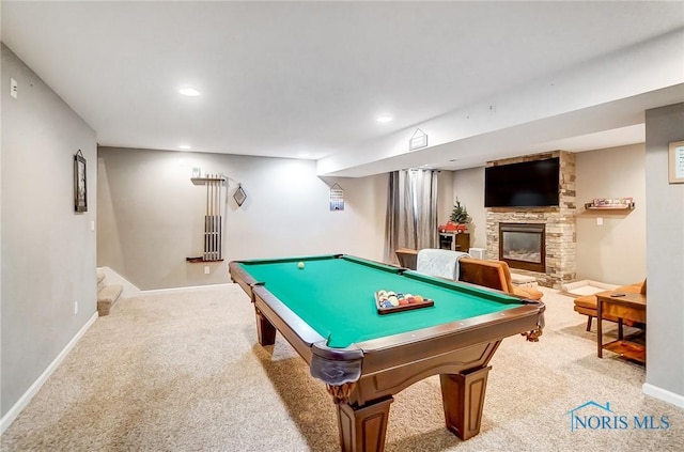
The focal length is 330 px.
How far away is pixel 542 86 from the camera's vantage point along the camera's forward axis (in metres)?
2.46

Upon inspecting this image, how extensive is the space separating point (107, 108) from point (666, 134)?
4576mm

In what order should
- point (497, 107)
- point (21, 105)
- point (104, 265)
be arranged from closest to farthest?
point (21, 105), point (497, 107), point (104, 265)

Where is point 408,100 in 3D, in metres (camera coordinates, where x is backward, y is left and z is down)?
(-2.94, -0.60, -1.11)

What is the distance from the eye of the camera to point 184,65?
2.28 meters

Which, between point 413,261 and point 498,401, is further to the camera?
point 413,261

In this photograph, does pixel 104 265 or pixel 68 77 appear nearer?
pixel 68 77

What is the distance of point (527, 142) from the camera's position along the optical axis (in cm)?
339

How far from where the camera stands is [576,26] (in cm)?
180

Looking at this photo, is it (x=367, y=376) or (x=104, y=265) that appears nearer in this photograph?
(x=367, y=376)

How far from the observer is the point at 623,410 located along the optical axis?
2162 mm

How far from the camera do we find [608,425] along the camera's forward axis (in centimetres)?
201

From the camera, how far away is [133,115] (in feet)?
11.2

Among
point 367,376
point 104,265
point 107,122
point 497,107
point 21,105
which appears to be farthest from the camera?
point 104,265

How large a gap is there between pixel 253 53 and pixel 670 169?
111 inches

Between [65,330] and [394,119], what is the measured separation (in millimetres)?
3737

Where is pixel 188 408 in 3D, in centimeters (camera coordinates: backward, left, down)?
(-217, 101, 120)

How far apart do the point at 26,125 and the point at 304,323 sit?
7.87 feet

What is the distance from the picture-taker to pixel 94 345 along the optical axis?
320cm

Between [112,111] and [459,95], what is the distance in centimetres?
331

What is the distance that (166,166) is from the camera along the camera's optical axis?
5277 mm

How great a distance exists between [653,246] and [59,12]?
3873 millimetres

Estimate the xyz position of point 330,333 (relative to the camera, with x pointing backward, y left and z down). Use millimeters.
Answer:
(-1506, 51, 492)
